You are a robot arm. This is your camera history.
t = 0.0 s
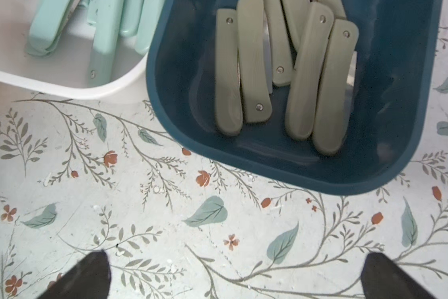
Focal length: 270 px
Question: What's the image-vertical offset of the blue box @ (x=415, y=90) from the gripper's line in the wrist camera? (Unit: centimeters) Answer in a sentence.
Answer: On the wrist cam picture, the blue box @ (x=415, y=90) is away from where the fingers aim, vertically, by 3.0 cm up.

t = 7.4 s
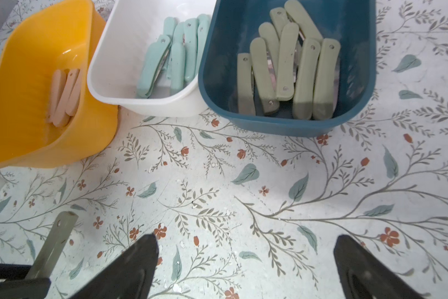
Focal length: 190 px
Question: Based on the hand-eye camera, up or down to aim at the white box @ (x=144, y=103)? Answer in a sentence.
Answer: Going by the hand-eye camera, the hand must shift toward the white box @ (x=144, y=103) up.

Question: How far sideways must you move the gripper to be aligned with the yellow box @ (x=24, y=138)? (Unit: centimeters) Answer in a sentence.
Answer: The side-to-side move that centers the gripper on the yellow box @ (x=24, y=138) is 33.7 cm to the left.

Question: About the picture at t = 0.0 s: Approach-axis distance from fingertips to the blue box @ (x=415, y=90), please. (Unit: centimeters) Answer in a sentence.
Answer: The forward distance from the fingertips along the approach axis to the blue box @ (x=415, y=90) is 8.7 cm.

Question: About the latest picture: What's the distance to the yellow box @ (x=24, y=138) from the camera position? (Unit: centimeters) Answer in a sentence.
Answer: The estimated depth of the yellow box @ (x=24, y=138) from the camera is 28.2 cm.

